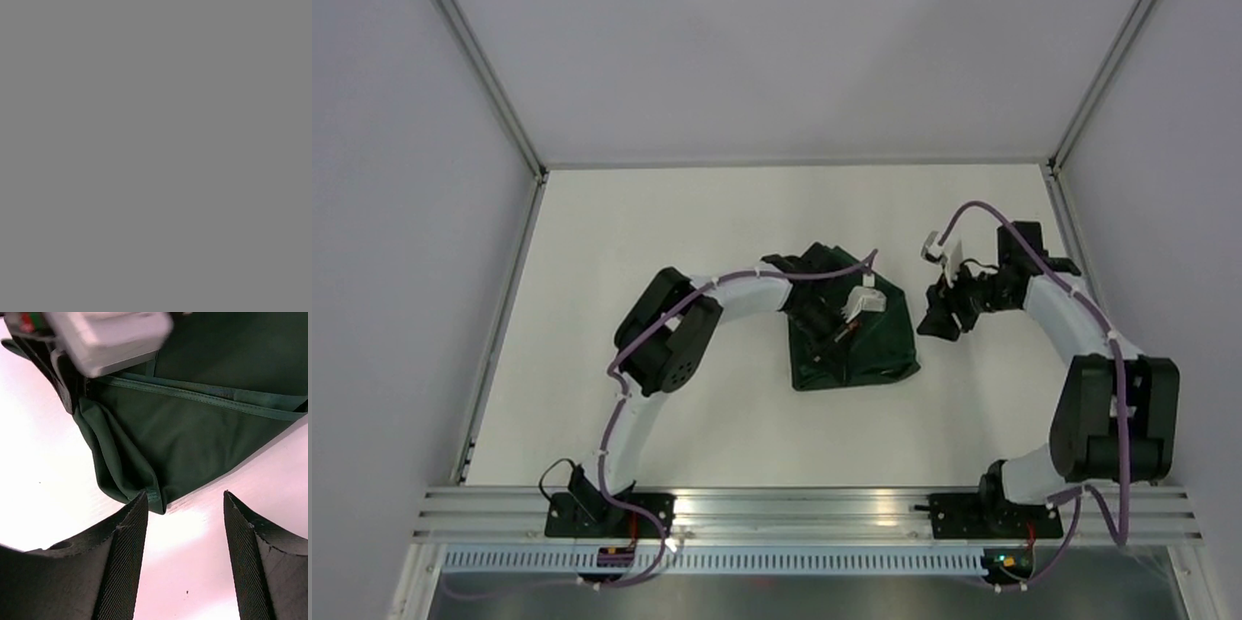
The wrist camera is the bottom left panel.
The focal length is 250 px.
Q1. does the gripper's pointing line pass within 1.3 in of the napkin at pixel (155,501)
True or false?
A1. false

